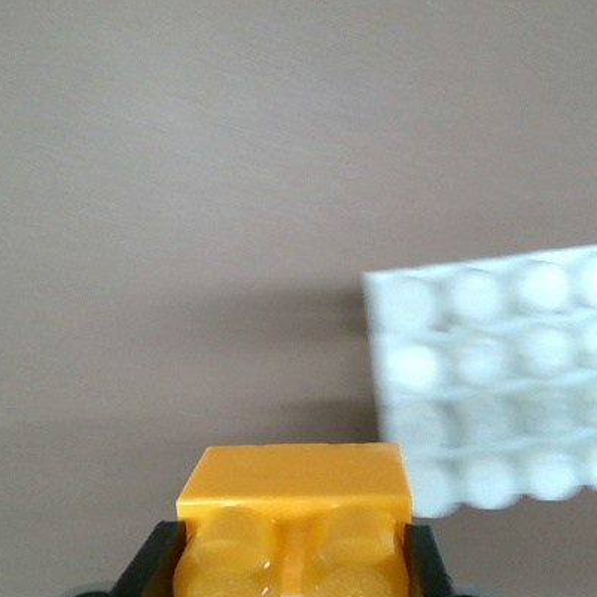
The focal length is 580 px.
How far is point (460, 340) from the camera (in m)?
0.273
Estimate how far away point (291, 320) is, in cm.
28.5
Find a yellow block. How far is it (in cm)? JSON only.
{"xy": [304, 521], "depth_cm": 15.0}
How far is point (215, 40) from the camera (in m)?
0.252
